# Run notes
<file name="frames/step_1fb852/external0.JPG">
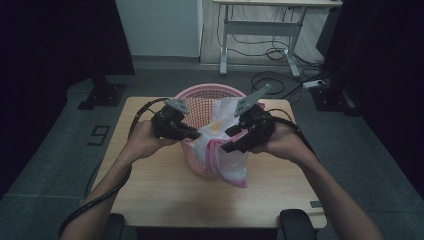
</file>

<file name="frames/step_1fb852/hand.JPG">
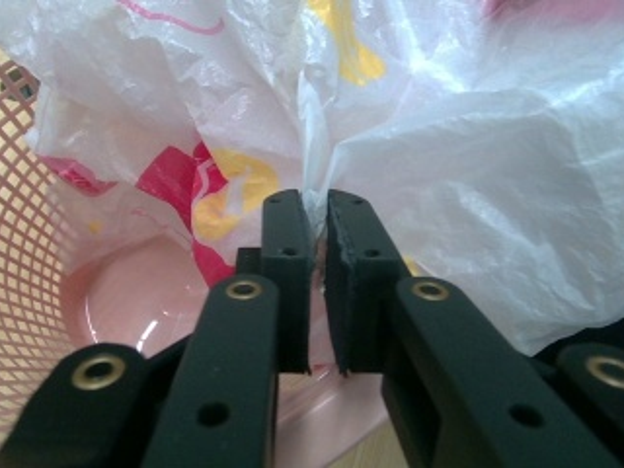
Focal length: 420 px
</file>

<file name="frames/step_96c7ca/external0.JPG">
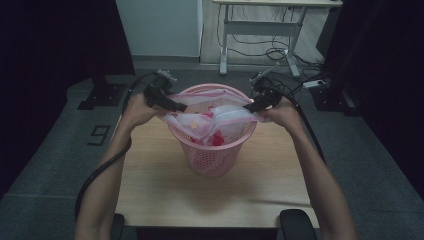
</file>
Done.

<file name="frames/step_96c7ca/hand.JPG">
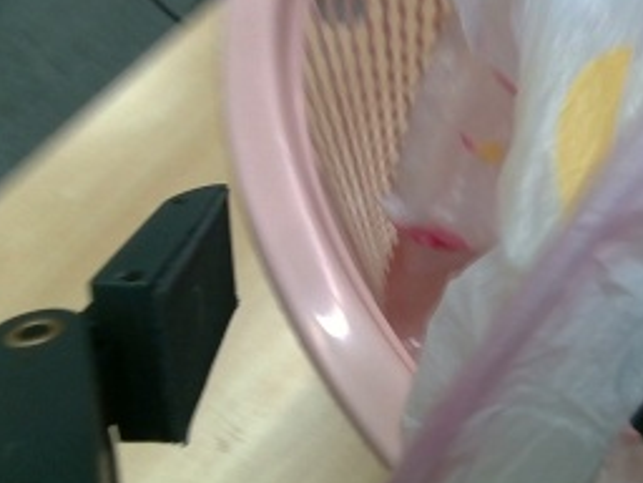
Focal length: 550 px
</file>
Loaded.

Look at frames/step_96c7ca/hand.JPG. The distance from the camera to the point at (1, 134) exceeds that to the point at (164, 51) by 71.0 cm.
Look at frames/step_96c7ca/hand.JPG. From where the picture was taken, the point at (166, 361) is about 7.7 cm away.
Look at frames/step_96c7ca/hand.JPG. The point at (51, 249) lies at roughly 37.7 cm from the camera.
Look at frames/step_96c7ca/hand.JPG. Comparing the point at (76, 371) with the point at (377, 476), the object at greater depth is the point at (377, 476).
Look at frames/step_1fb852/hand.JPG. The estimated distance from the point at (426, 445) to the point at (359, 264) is 3.3 cm.
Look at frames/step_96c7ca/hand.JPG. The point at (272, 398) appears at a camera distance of 33.2 cm.
